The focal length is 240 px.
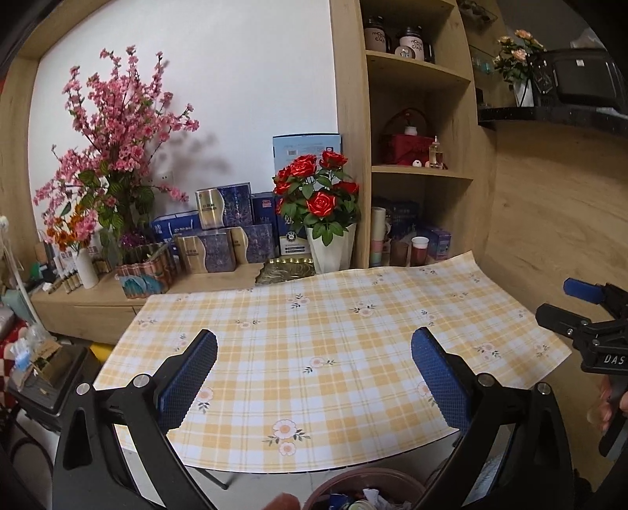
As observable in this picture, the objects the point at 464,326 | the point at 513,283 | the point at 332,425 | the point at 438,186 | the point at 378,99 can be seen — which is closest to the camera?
the point at 332,425

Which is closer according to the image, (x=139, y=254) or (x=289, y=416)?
(x=289, y=416)

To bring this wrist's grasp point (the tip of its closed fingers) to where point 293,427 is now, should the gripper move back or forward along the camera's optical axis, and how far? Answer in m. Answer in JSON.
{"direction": "forward", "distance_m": 0.200}

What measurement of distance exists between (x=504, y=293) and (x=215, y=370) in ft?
2.888

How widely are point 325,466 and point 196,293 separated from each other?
25.38 inches

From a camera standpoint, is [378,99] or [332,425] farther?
[378,99]

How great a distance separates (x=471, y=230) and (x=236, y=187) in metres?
0.900

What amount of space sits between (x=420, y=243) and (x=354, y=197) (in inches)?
12.35

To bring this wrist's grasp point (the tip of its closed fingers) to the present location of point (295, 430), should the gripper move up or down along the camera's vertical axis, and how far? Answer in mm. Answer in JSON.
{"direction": "down", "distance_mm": 244}

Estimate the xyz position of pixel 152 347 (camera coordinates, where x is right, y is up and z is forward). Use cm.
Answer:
(-40.4, -22.1, 48.6)

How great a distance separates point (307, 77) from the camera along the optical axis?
0.813 metres

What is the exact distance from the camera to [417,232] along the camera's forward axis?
41.17 inches

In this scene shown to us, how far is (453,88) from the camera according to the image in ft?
2.096

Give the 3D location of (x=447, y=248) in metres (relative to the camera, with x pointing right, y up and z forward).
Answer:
(0.570, 0.051, 0.906)

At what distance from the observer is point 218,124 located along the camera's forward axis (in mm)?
871

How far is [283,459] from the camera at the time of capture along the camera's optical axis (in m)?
0.275

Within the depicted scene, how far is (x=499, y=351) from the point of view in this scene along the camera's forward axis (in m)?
0.416

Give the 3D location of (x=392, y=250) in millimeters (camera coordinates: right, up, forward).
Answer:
(305, 37, 887)

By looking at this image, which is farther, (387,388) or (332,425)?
(387,388)

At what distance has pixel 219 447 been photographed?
28.3cm

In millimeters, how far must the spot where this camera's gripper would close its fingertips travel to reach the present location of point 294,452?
306

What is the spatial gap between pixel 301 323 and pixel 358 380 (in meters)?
0.218

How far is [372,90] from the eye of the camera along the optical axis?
82.1 centimetres

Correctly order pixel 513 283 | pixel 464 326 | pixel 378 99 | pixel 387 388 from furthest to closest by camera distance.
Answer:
pixel 378 99 → pixel 513 283 → pixel 464 326 → pixel 387 388

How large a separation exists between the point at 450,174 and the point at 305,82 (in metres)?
0.693

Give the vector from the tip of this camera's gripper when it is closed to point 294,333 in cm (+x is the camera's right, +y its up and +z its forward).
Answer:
(-4.1, -13.8, 42.3)

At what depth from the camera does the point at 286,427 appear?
33.1 centimetres
